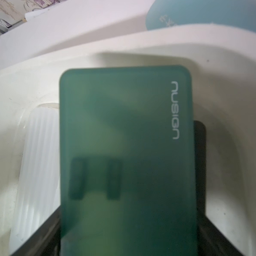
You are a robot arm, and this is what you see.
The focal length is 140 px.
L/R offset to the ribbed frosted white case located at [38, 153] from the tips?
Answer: 0.145 meters to the left
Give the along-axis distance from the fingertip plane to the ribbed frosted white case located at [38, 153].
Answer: 0.128 meters
